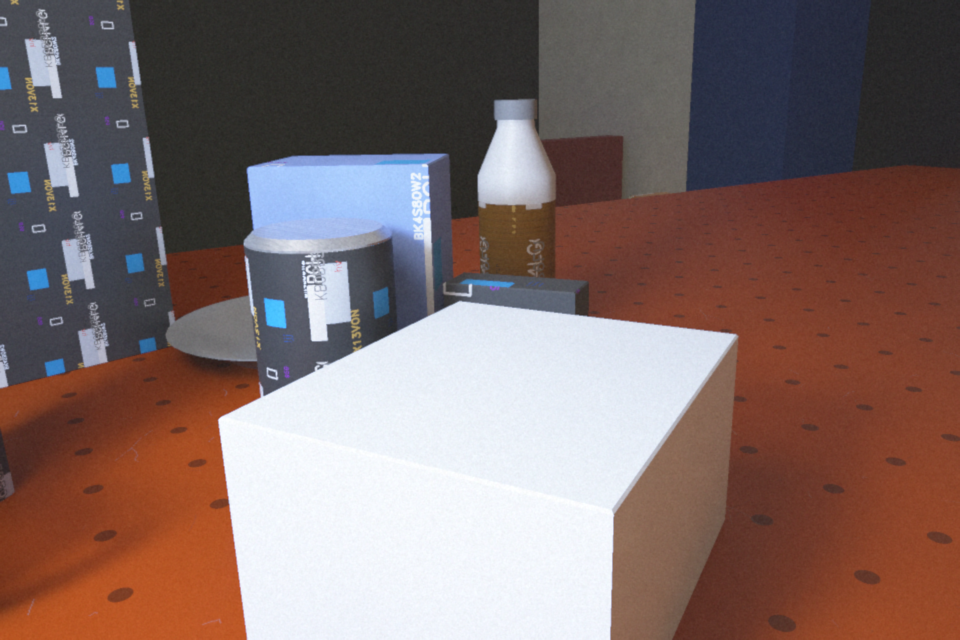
Tell me how far into the scene the spot at pixel (x=449, y=229) sits, measured from the camera. [cm]
From where the picture was taken, the spot at pixel (x=449, y=229) is about 43.9 centimeters away.

In this picture, how far from the camera is the bottle at (x=517, y=197), in cm?
The scene depth at the bottle at (x=517, y=197) is 53.6 centimeters.

How far apart, point to point, are the spot at pixel (x=565, y=424) and the bottle at (x=517, y=197), in cm?
A straight line from the spot at pixel (x=565, y=424) to the bottle at (x=517, y=197) would be 32.8 centimeters long.

in the picture how much farther away the spot at pixel (x=754, y=178) is than the box at (x=485, y=482)
[cm]
From the viewpoint, the spot at pixel (x=754, y=178) is farther than the box at (x=485, y=482) by approximately 178.3 centimeters.

Please identify which of the spot at pixel (x=227, y=230) and the spot at pixel (x=904, y=526) is nearest the camera.
Comparing the spot at pixel (x=227, y=230) and the spot at pixel (x=904, y=526), the smaller distance from the camera belongs to the spot at pixel (x=904, y=526).

Which is more close to camera, the spot at pixel (x=565, y=424) or the spot at pixel (x=774, y=504)?
Looking at the spot at pixel (x=565, y=424) and the spot at pixel (x=774, y=504), the camera sits closer to the spot at pixel (x=565, y=424).

